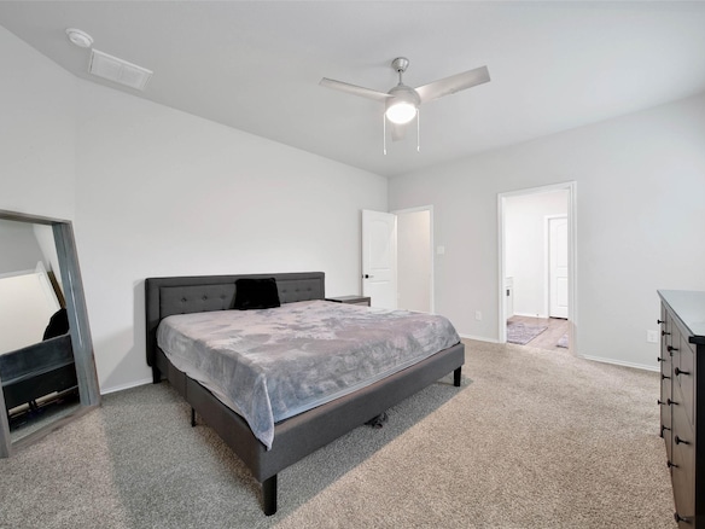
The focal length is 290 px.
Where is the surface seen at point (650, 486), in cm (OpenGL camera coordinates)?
(154, -115, -157)

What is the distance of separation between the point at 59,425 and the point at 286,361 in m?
1.90

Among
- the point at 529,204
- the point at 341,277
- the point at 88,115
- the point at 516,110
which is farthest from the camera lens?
the point at 529,204

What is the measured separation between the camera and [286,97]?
2.85 m

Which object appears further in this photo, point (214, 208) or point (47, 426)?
point (214, 208)

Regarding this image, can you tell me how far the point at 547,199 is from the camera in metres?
6.03

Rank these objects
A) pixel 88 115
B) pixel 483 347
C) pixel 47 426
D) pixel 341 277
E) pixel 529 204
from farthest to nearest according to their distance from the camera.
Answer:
pixel 529 204, pixel 341 277, pixel 483 347, pixel 88 115, pixel 47 426

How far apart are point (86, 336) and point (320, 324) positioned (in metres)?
1.93

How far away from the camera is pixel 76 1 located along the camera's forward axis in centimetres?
178

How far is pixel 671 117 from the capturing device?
3.08m

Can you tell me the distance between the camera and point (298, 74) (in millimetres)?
2494

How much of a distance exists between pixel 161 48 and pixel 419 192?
3960mm

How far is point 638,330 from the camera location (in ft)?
10.8

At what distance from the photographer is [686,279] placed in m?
3.05

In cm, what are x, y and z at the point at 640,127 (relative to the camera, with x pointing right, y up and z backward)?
(307, 147, -324)

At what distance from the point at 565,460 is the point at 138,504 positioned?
2.33 metres

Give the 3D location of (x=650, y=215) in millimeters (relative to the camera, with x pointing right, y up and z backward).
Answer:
(3152, 520, -3220)

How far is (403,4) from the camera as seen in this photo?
181 centimetres

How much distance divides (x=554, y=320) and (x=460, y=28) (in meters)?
5.75

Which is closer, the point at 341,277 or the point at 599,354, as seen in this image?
the point at 599,354

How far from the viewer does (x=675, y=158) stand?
308cm

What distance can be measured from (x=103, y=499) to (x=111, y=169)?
260cm

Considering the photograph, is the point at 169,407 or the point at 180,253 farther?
the point at 180,253
